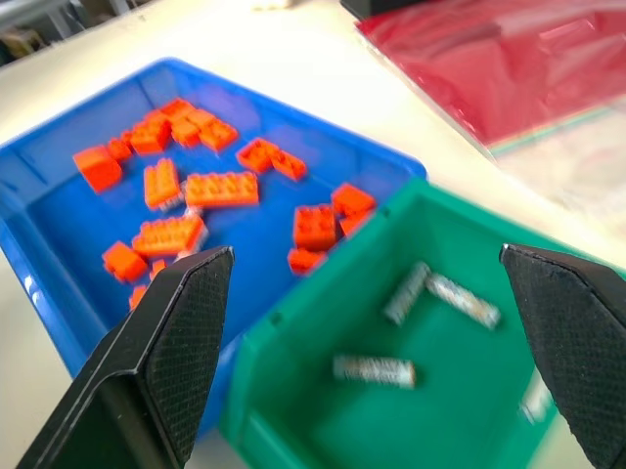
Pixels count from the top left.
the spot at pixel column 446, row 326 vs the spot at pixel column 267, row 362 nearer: spot at pixel column 267, row 362
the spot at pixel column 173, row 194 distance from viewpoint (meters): 0.348
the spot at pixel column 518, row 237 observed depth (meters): 0.199
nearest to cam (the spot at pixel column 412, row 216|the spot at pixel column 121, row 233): spot at pixel column 412, row 216
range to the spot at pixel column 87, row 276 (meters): 0.316
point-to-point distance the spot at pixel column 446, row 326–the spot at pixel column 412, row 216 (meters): 0.074
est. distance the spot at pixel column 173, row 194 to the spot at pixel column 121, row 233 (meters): 0.057
